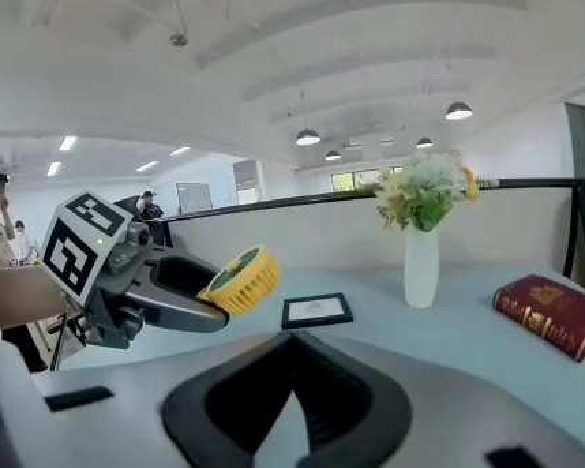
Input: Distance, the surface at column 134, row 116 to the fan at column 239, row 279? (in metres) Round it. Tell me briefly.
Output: 3.67 metres
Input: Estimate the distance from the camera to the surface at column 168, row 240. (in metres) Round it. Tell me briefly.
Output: Roughly 1.01 metres from the viewpoint.
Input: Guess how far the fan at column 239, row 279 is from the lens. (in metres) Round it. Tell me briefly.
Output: Maybe 0.18 metres.
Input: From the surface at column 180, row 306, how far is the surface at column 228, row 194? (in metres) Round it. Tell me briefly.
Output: Roughly 5.51 metres.
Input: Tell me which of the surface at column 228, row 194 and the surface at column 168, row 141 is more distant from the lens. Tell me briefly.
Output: That's the surface at column 228, row 194.
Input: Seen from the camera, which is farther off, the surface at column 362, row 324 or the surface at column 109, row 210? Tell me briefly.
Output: The surface at column 362, row 324 is farther.
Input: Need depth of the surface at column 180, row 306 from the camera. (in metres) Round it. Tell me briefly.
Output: 0.17 metres or so.
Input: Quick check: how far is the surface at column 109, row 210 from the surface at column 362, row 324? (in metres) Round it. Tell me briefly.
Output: Close to 0.45 metres.
